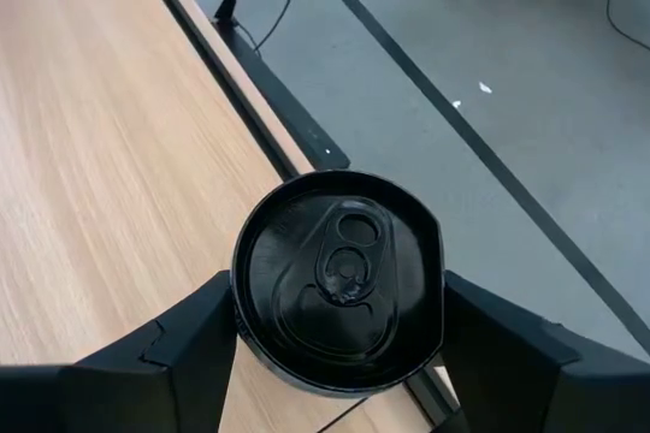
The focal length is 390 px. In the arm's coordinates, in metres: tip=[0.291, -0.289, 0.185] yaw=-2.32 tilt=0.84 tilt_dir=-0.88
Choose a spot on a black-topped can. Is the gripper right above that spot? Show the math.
Black-topped can: at (340, 280)
Spot straight below the gripper: (339, 284)
Error right in the image ≈ -0.004 m
Error up in the image ≈ -0.005 m
Image right, in the arm's axes = (cos(yaw), sin(yaw)) = (cos(-2.32), sin(-2.32)) = (-0.681, -0.732)
Image up, in the arm's axes = (-sin(yaw), cos(yaw)) = (0.732, -0.681)
Move = error right * image right + error up * image up = -0.004 * (-0.681, -0.732) + (-0.005) * (0.732, -0.681) = (-0.001, 0.006) m
New position = tip + move = (0.291, -0.289) + (-0.001, 0.006) = (0.290, -0.283) m
Length of the move = sqrt((-0.001)^2 + 0.006^2) = 0.006 m
Lined up (within 0.02 m)? 0.006 < 0.02, so yes
